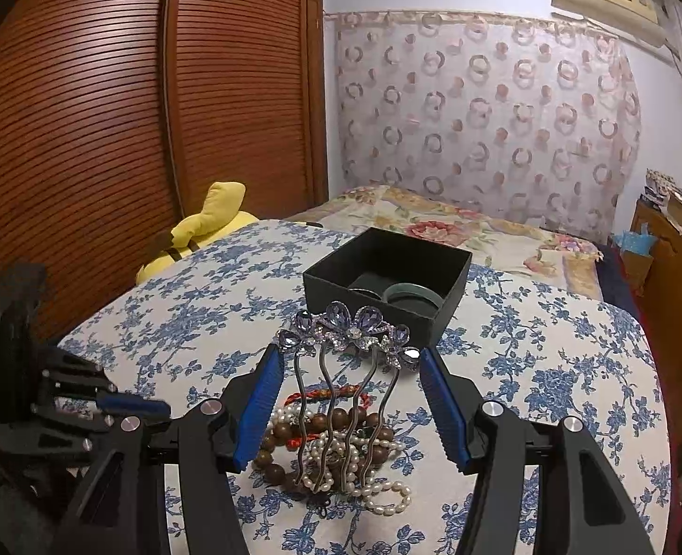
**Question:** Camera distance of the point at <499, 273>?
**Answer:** 13.8 inches

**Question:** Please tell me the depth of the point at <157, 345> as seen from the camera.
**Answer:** 10.4 inches

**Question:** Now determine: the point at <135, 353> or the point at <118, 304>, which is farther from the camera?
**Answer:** the point at <118, 304>

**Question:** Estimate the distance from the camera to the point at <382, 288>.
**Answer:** 13.2 inches

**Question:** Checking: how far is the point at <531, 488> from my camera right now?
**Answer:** 4.9 inches

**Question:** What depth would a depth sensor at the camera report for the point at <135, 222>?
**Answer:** 28.9 inches

